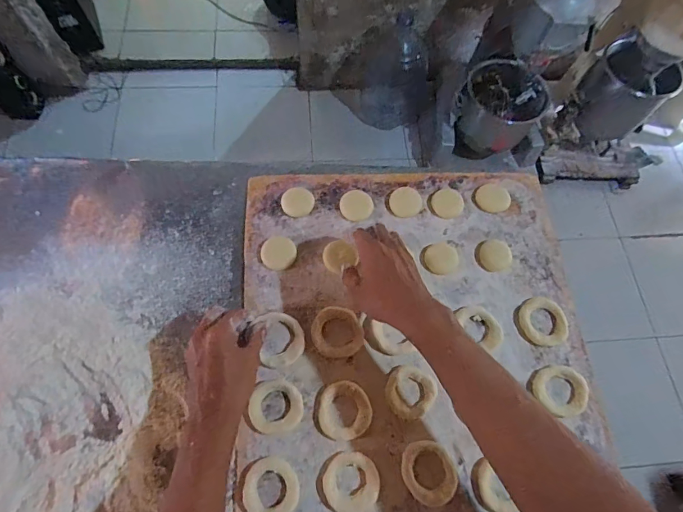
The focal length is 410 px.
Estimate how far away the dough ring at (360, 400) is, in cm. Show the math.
Edge pixels: (344, 380), (344, 441)
Actual span ~ 6.7 cm
Span in the image = 441 - 380 = 61 px
Depth = focal length * actual span / span in the image = 410 * 6.7 / 61 = 45.0 cm
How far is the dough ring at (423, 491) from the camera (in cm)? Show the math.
Edge pixels: (429, 440), (429, 507)
Actual span ~ 7.1 cm
Span in the image = 507 - 440 = 67 px
Depth = focal length * actual span / span in the image = 410 * 7.1 / 67 = 43.4 cm
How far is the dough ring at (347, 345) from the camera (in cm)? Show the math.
Edge pixels: (310, 332), (364, 332)
Actual span ~ 6.4 cm
Span in the image = 364 - 310 = 54 px
Depth = focal length * actual span / span in the image = 410 * 6.4 / 54 = 48.6 cm
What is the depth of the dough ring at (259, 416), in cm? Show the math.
Edge pixels: (247, 407), (304, 407)
Actual span ~ 6.3 cm
Span in the image = 304 - 247 = 57 px
Depth = focal length * actual span / span in the image = 410 * 6.3 / 57 = 45.3 cm
